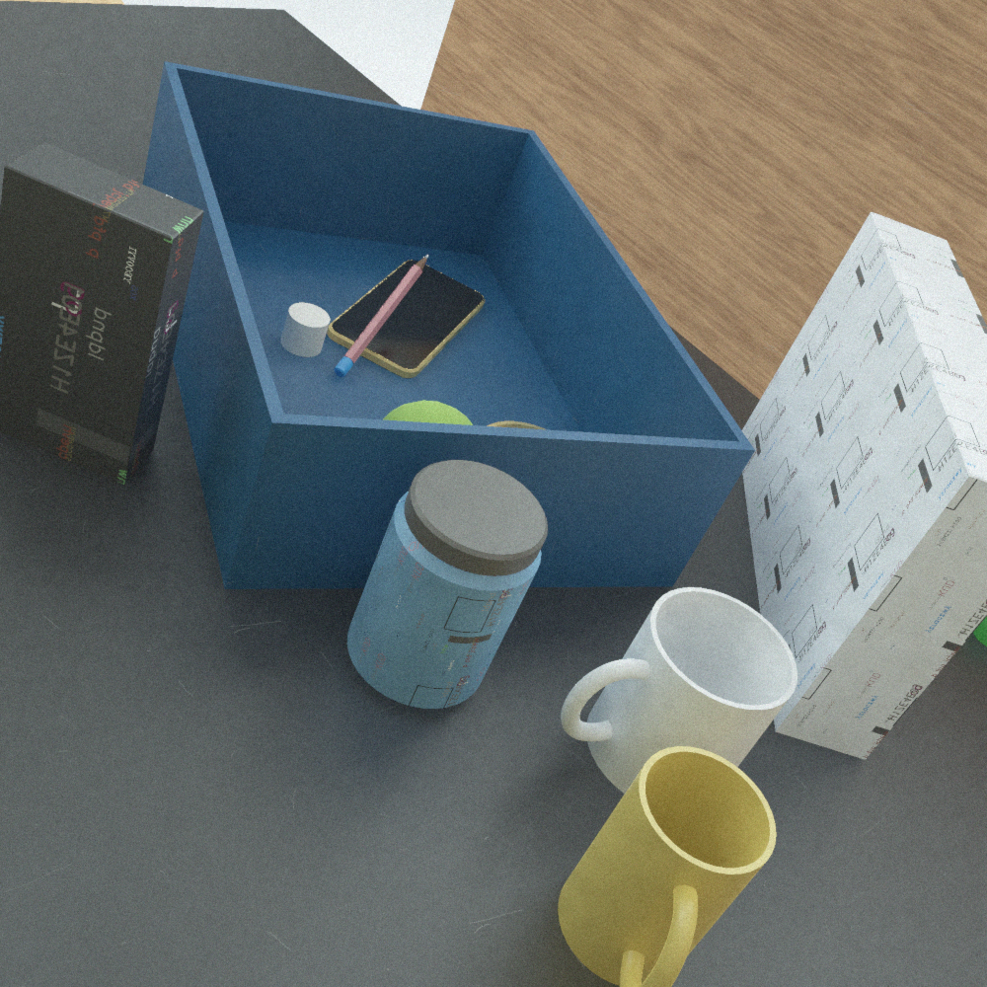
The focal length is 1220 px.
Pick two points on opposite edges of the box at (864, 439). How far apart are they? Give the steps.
Real size ~ 37.3 cm
Edge pixels: (864, 222), (864, 759)
Apparent size = 759 - 222 = 537 px
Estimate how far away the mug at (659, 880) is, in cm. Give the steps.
Real size ~ 11.7 cm
Edge pixels: (596, 974), (736, 767)
Apparent size = sqrt((736 - 596)**2 + (974 - 767)**2) = 250 px
Depth = focal length * real size / apparent size = 1220 * 11.7 / 250 = 57.1 cm
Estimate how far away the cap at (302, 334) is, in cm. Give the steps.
Real size ~ 3.7 cm
Edge pixels: (297, 354), (312, 304)
Apparent size = sqrt((312 - 297)**2 + (354 - 304)**2) = 52 px
Depth = focal length * real size / apparent size = 1220 * 3.7 / 52 = 86.8 cm
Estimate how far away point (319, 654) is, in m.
0.658
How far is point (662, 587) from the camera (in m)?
0.802
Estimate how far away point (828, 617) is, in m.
0.712
